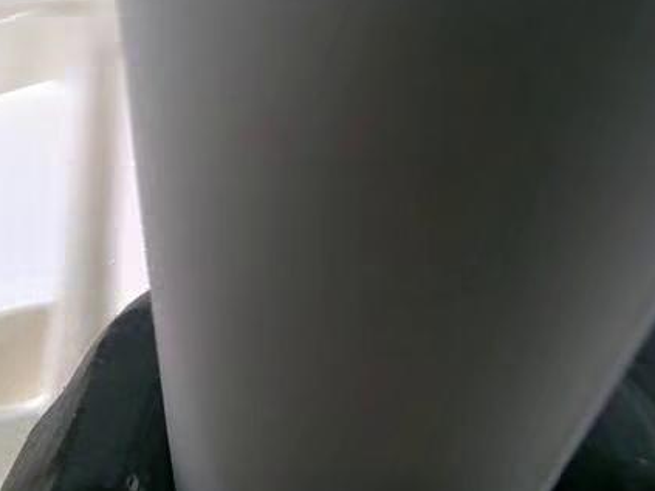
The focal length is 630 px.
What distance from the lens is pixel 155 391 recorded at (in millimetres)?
62

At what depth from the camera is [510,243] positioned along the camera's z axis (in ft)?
0.171

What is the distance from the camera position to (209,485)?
0.059 meters

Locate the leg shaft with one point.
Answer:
[420,226]

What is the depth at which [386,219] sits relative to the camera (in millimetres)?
50

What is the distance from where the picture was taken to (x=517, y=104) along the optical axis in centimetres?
4.6

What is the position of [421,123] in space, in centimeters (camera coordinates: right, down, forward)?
(0.7, -0.9, 4.6)

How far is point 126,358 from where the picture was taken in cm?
6.5

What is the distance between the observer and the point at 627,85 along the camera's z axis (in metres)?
0.048

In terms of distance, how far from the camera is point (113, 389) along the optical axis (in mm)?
62

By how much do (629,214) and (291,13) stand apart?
0.033m

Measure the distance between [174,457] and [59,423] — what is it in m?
0.012

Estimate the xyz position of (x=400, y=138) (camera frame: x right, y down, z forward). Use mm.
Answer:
(5, -8, 47)
